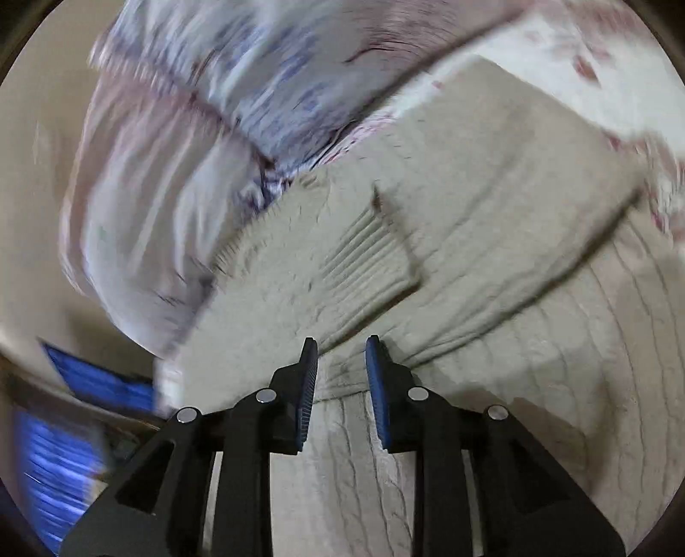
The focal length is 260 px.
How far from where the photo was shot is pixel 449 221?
0.382ft

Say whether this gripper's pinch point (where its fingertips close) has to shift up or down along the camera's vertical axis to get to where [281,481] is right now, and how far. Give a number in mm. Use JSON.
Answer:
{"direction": "down", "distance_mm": 90}

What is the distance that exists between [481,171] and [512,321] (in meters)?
0.07

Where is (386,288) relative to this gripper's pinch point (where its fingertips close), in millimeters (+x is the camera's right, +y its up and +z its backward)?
(21, 32, -2)

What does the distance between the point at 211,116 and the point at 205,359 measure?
30.1 cm

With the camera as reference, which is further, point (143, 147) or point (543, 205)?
point (143, 147)

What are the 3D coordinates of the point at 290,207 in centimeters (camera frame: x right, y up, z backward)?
(-5.1, 7.2, -25.7)

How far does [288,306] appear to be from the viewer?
0.631 feet

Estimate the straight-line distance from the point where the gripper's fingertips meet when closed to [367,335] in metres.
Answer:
0.01

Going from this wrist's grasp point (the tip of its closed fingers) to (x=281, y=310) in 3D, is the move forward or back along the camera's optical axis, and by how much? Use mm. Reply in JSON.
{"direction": "forward", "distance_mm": 68}

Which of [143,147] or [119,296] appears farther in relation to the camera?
[119,296]

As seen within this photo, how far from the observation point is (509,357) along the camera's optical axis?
7.6cm

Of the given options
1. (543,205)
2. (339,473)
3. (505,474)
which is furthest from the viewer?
(339,473)

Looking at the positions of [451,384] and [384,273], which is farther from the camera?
[384,273]

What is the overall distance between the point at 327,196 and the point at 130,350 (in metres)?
0.83

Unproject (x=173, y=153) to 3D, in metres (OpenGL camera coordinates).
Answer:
(-0.204, 0.153, -0.246)

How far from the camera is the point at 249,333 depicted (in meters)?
0.22

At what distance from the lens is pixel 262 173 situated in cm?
29.2

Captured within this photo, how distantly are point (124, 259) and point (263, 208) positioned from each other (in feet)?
0.77

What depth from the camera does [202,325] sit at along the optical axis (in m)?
0.34

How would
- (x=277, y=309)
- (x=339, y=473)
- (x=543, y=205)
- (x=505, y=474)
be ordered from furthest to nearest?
(x=277, y=309) → (x=339, y=473) → (x=543, y=205) → (x=505, y=474)

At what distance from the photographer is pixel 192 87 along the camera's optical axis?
8.15 inches

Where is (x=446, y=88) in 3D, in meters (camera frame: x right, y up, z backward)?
(0.078, 0.142, -0.147)

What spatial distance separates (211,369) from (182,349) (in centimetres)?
20.3

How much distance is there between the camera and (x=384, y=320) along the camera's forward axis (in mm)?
127

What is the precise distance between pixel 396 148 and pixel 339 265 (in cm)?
9.2

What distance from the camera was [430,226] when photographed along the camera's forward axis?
0.409 feet
